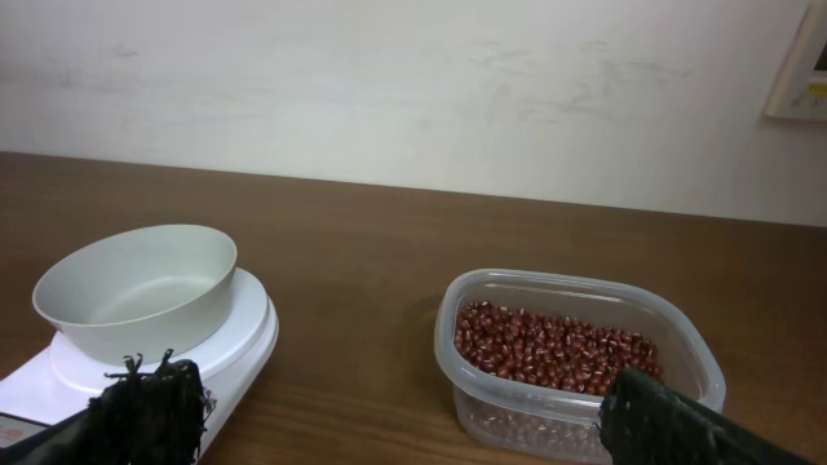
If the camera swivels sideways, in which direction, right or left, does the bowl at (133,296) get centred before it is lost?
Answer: left
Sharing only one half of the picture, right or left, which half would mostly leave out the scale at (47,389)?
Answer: right
